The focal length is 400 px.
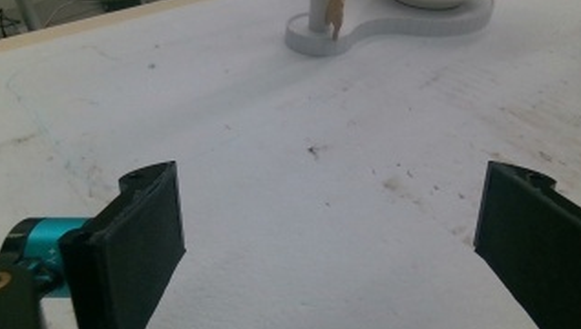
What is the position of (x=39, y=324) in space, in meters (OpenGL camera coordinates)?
(-0.036, -0.023, -0.055)

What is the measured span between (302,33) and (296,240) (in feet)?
0.662

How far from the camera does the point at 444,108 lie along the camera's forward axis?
11.18 inches

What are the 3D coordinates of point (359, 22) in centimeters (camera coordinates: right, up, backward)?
(6.1, 12.6, -35.8)

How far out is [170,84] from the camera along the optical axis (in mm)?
294

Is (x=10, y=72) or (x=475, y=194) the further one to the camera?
(x=10, y=72)

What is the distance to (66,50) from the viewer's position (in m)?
0.329

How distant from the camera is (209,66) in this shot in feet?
1.038

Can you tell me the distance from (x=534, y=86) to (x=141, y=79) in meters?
0.304

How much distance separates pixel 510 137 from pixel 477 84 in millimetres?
67

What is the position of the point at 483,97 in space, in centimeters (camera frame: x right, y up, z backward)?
(14.5, 5.0, -29.7)

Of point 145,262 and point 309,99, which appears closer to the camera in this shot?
point 145,262

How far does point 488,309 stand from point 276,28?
299 millimetres

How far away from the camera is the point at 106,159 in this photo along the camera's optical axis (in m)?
0.231

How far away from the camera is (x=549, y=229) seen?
0.079m

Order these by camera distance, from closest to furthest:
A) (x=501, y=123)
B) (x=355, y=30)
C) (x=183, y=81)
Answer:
1. (x=501, y=123)
2. (x=183, y=81)
3. (x=355, y=30)

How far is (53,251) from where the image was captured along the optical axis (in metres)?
0.078

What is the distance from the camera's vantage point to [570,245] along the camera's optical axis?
73 mm

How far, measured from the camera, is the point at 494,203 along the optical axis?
98 mm

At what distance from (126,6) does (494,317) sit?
7.053 ft

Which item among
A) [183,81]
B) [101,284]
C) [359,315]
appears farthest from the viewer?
[183,81]

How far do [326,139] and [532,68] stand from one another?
0.212 m

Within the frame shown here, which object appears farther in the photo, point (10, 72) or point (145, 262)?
point (10, 72)
